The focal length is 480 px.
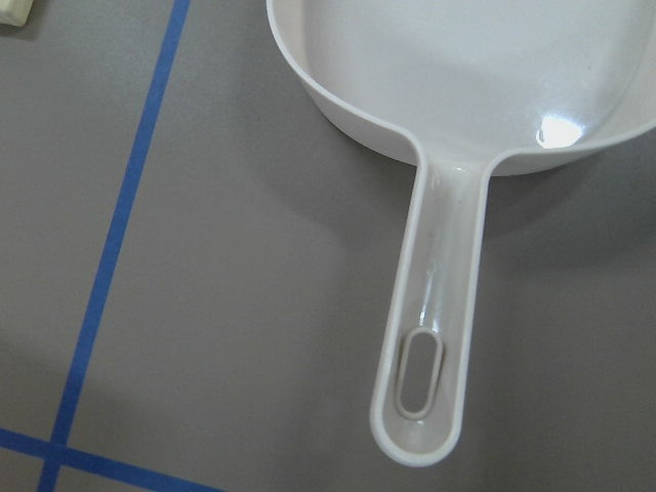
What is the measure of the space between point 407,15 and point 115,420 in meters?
0.287

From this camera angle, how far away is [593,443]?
245 mm

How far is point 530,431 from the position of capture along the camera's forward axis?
0.248 meters

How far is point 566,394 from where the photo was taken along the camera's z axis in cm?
24.9

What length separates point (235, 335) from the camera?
26.6 cm

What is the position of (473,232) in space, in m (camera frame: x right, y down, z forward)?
(0.060, -0.007, 0.198)

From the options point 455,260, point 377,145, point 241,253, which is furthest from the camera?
point 241,253

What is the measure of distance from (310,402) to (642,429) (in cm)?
17.2

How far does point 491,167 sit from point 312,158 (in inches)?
4.35

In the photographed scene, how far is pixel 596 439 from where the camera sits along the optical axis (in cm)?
24.5

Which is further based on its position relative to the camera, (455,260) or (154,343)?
(154,343)

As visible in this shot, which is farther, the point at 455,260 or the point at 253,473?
the point at 253,473

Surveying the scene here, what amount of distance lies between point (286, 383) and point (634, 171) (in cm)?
22.4

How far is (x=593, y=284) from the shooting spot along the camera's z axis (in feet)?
0.838

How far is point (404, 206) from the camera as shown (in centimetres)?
26.9

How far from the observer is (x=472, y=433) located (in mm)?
250

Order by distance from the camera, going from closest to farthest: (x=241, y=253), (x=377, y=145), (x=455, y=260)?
(x=455, y=260)
(x=377, y=145)
(x=241, y=253)

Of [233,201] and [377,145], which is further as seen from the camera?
[233,201]

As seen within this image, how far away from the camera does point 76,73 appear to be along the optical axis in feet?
0.974

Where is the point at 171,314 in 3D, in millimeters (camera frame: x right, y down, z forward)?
(-89, 37, 271)

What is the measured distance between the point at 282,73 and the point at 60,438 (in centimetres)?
24.5

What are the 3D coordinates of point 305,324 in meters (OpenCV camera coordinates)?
(-0.013, 0.042, 0.264)

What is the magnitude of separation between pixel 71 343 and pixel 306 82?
0.647 feet
